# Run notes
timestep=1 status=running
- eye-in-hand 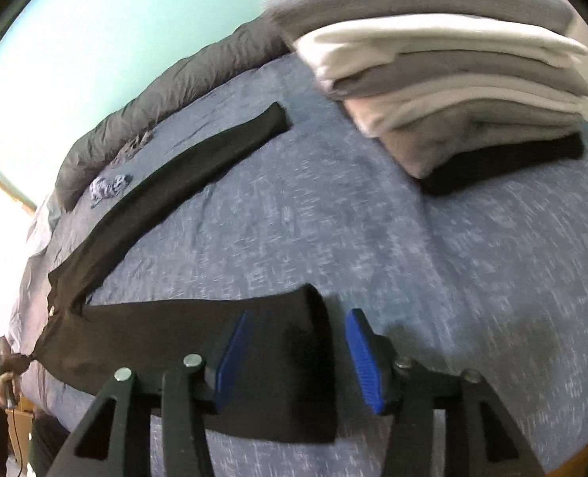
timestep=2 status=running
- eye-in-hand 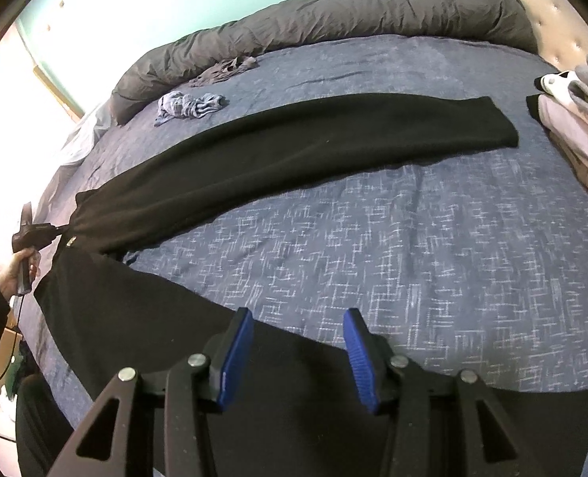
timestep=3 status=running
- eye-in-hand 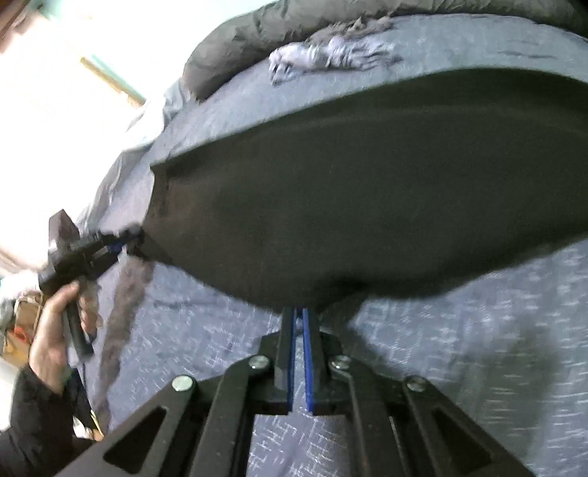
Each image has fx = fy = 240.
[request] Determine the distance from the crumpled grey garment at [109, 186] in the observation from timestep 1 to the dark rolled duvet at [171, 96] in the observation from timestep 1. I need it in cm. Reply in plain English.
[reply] The crumpled grey garment at [109, 186] in the observation from timestep 1 and the dark rolled duvet at [171, 96] in the observation from timestep 1 sit about 45.7 cm from each other.
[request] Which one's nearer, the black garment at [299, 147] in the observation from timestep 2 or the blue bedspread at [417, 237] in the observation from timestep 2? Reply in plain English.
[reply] Of the two, the black garment at [299, 147] in the observation from timestep 2 and the blue bedspread at [417, 237] in the observation from timestep 2, the one nearest the camera is the blue bedspread.
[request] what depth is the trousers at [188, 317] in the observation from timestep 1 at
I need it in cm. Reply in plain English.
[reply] The scene depth at the trousers at [188, 317] in the observation from timestep 1 is 23.0 cm.
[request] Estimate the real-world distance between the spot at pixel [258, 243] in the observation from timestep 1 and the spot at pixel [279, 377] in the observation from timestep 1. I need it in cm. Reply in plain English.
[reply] Going straight from the spot at pixel [258, 243] in the observation from timestep 1 to the spot at pixel [279, 377] in the observation from timestep 1 covers 14.2 cm.
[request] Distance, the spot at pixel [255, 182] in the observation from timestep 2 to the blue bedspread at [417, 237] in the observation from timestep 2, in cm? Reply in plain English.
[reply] Going straight from the spot at pixel [255, 182] in the observation from timestep 2 to the blue bedspread at [417, 237] in the observation from timestep 2 covers 17.6 cm.
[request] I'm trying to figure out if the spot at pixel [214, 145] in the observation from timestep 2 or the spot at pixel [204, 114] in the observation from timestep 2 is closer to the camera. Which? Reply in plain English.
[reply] Of the two, the spot at pixel [214, 145] in the observation from timestep 2 and the spot at pixel [204, 114] in the observation from timestep 2, the one nearest the camera is the spot at pixel [214, 145] in the observation from timestep 2.
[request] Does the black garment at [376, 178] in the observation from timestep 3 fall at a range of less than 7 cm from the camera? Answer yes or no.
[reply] No.
